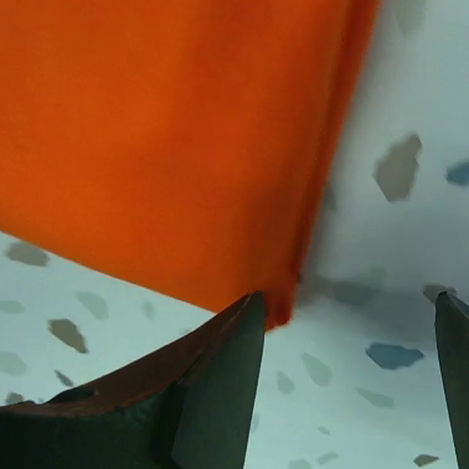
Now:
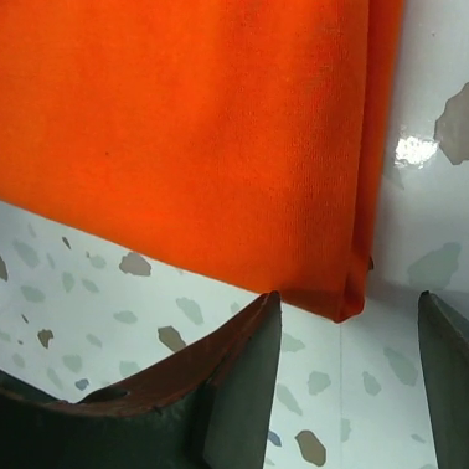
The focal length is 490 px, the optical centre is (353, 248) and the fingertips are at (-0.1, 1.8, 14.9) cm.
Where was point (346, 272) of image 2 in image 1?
[281, 283]
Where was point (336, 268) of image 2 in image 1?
[275, 278]
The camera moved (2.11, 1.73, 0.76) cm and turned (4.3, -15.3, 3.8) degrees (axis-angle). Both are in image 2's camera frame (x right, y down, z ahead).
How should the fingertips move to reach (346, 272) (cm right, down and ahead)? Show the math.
Same point in image 1: (281, 283)
Lens distortion: small
With the camera's turn undone = (281, 283) rotated by (-4.3, 15.3, -3.8) degrees = (416, 321)
Shift in x = 416 − 346 = 70 px
Pixels from centre = 416 − 353 = 63 px
Depth = (focal length × move right − pixels from centre × move ahead) ÷ shift = (490 × 2.11 − 63 × 0.76) ÷ 70 = (1033.9 − 47.88) ÷ 70 = 986.02 ÷ 70 = 14.1 cm
Right of the camera = (x − centre x) × depth ÷ focal length = (346 − 353) × 14.1 ÷ 490 = -0.2 cm
Down from the camera = (y − centre y) × depth ÷ focal length = (272 − 248) × 14.1 ÷ 490 = 0.7 cm
Offset = (right, down, depth) − fingertips = (-0.2, 0.7, 14.1) − (-0.1, 1.8, 14.9) = (-0.1, -1.1, -0.8) cm
Would the fingertips close on that exact spot? maybe
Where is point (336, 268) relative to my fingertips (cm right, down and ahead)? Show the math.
Same point in image 1: (275, 278)
Lens distortion: small
With the camera's turn undone = (275, 278) rotated by (-4.3, 15.3, -3.8) degrees = (410, 316)
Shift in x = 410 − 336 = 74 px
Pixels from centre = 410 − 353 = 57 px
Depth = (focal length × move right − pixels from centre × move ahead) ÷ shift = (490 × 2.11 − 57 × 0.76) ÷ 74 = (1033.9 − 43.32) ÷ 74 = 990.58 ÷ 74 = 13.4 cm
Right of the camera = (x − centre x) × depth ÷ focal length = (336 − 353) × 13.4 ÷ 490 = -0.5 cm
Down from the camera = (y − centre y) × depth ÷ focal length = (268 − 248) × 13.4 ÷ 490 = 0.5 cm
Offset = (right, down, depth) − fingertips = (-0.5, 0.5, 13.4) − (-0.1, 1.8, 14.9) = (-0.4, -1.3, -1.5) cm
Would the fingertips close on that exact spot? no
